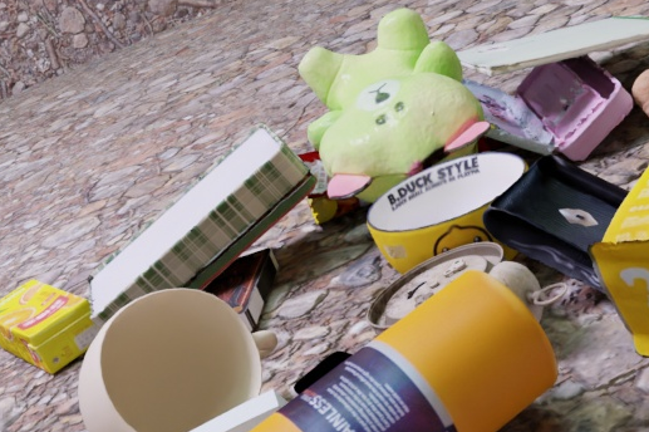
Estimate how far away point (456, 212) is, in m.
0.77
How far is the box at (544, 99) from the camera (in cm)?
101.4
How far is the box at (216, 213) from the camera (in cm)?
93.5
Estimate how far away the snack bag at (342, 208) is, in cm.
104.0
